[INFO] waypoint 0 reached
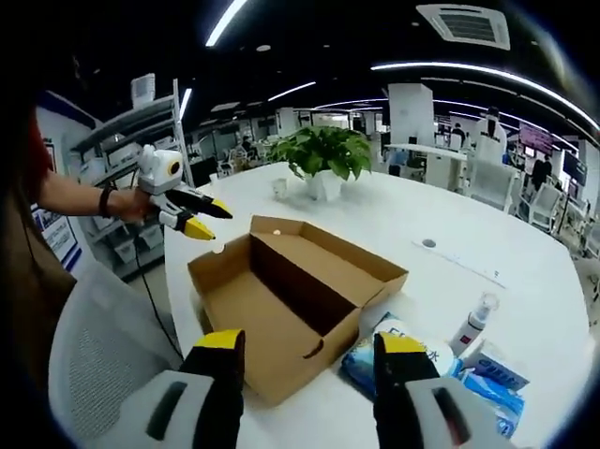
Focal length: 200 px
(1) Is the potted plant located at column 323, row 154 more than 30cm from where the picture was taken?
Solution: Yes
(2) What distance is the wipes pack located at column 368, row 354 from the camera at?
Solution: The wipes pack located at column 368, row 354 sits about 19.5cm away.
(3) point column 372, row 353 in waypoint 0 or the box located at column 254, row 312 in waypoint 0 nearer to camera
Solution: That's point column 372, row 353 in waypoint 0.
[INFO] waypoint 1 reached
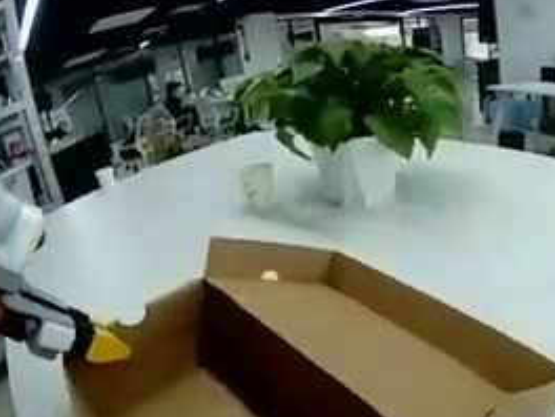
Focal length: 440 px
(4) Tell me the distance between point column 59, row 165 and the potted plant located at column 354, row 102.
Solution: Best guess: 212.7cm.
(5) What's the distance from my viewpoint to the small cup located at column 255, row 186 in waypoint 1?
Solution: About 85.0cm.
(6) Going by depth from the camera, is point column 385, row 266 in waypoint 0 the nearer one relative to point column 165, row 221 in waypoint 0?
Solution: No
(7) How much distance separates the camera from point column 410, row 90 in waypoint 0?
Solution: About 347.6cm.
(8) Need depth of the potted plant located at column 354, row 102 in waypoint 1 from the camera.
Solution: Roughly 69.2cm.
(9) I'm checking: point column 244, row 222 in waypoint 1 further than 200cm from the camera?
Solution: No
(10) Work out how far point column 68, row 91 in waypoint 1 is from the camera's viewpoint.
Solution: Close to 544.5cm.
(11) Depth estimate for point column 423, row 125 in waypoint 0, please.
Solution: It's about 380.3cm away.
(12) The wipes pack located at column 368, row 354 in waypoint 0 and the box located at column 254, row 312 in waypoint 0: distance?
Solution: roughly 21.5cm
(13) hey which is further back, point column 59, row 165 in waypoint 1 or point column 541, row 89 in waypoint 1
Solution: Point column 541, row 89 in waypoint 1, by depth.
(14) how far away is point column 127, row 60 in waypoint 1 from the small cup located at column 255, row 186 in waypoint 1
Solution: ~579.2cm
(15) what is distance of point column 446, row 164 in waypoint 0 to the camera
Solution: The depth is 228.7cm.
